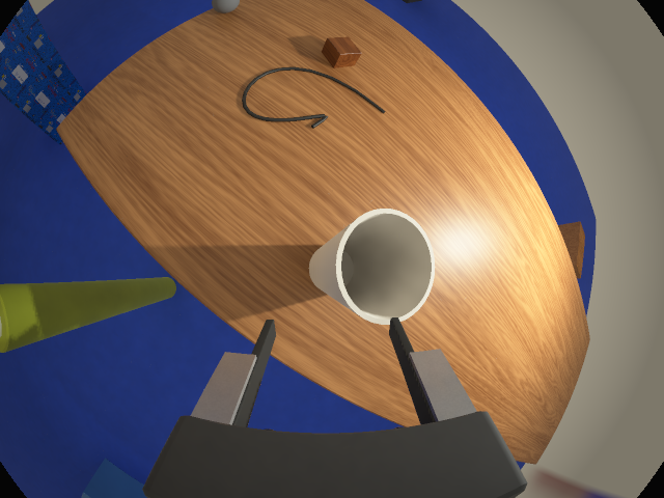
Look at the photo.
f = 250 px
How far is the spot at pixel column 280, row 209 from me, looking through this camera? Roughly is fine.
23cm
Is the spot at pixel column 144, row 145 at less than 10cm from the camera?
no
I want the depth gap: how far behind the cup at column 377, row 266 is the spot at pixel column 382, row 123? Roughly is fine.
7cm
